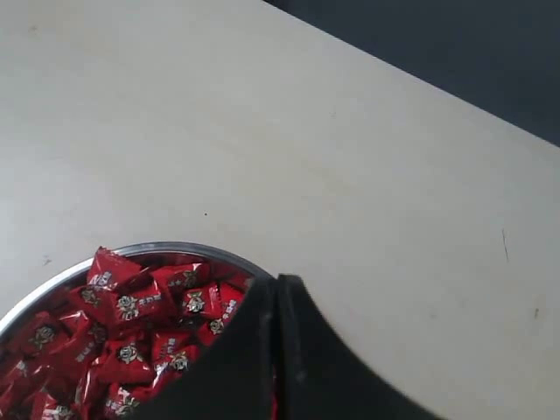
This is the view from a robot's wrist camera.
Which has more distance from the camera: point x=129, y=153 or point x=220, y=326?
Point x=129, y=153.
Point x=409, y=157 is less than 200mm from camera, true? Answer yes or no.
No.
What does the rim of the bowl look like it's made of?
The rim looks like shiny metal, perhaps steel.
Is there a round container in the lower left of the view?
Yes, a round container sits in the lower left.
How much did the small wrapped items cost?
I can't tell their price from the photo.
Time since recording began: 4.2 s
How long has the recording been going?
4.2 seconds
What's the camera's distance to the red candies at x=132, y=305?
Around 281mm.
